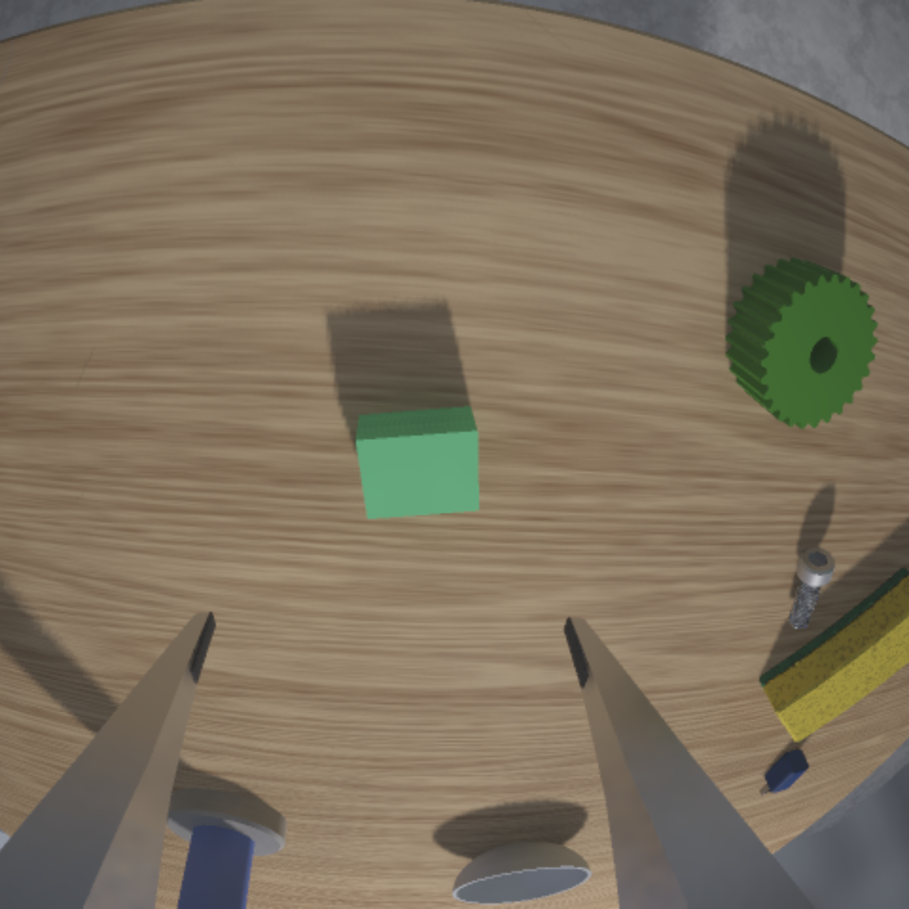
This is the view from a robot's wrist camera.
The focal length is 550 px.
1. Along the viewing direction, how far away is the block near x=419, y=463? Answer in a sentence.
It's roughly 16.2 centimetres from the lens.
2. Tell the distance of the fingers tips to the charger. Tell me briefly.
About 42.6 centimetres straight-line.
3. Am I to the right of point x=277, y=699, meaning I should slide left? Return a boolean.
true
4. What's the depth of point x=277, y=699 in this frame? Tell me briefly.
25.1 centimetres, roughly.
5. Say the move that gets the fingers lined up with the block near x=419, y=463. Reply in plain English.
Needs 0.8 centimetres right and 0.2 centimetres up to point at the block near x=419, y=463.
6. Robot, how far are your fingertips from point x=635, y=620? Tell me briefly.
16.2 centimetres from the fingertips.
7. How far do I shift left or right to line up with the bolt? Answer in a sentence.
My estimate is 18.6 centimetres right.
